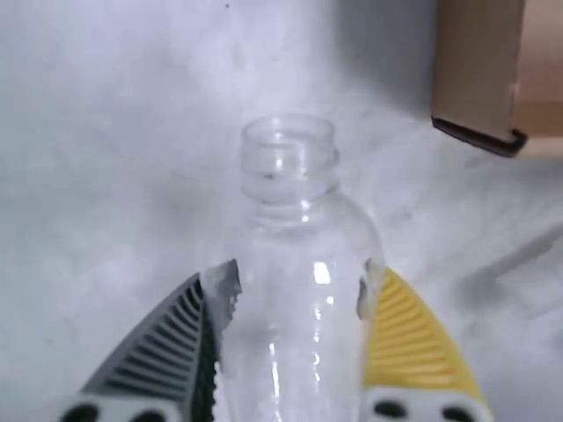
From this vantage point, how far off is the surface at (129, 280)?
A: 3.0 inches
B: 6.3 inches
B
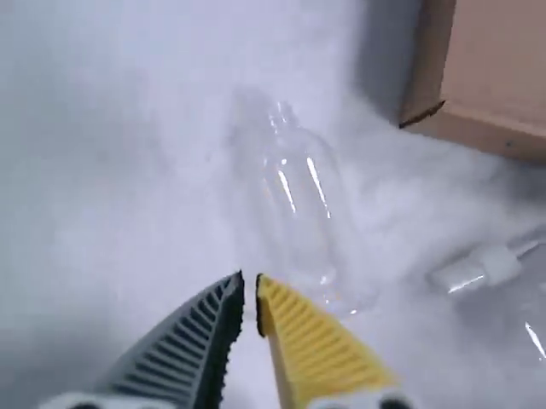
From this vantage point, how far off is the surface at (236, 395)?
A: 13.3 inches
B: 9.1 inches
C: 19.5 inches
B
